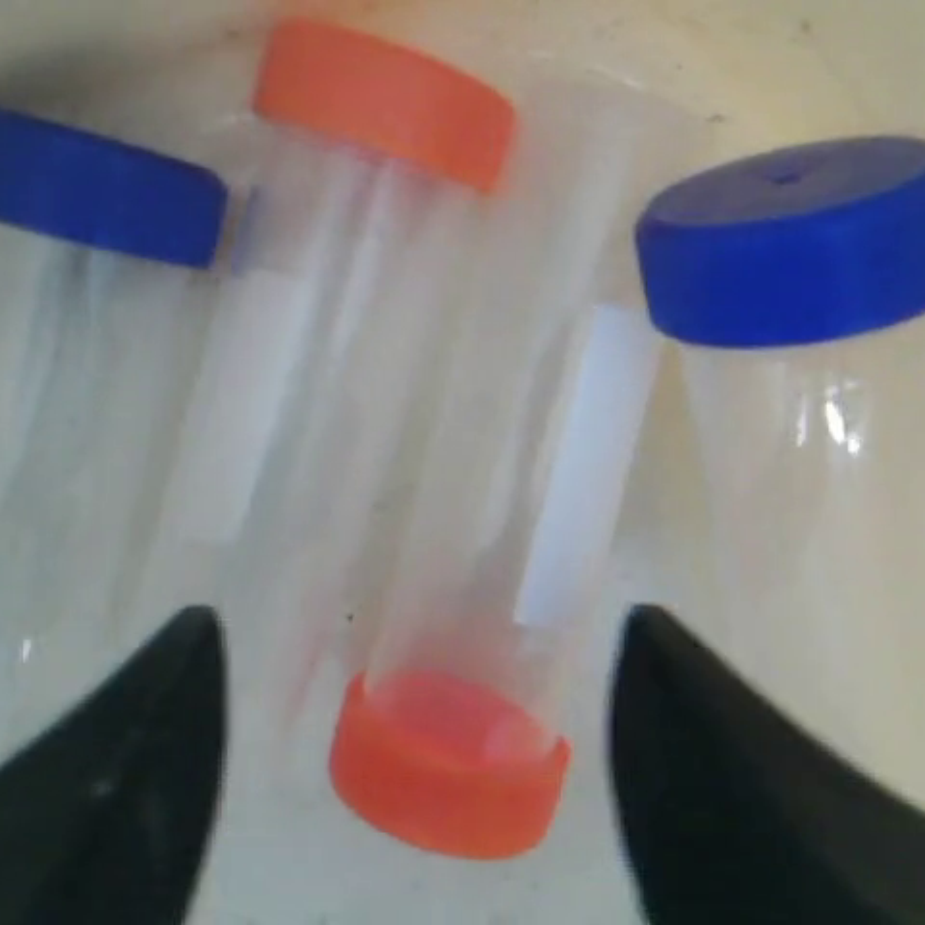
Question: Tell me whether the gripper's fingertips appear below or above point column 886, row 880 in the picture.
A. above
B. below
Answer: A.

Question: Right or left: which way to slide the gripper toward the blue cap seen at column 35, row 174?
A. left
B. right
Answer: A.

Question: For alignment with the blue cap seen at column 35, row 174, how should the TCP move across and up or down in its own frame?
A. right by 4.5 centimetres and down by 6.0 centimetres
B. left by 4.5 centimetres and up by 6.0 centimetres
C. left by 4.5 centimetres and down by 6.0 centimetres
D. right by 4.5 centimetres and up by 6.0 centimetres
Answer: B.

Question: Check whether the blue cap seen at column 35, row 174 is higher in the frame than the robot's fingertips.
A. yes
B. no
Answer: A.

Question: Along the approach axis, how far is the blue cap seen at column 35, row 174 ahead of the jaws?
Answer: 1.4 centimetres

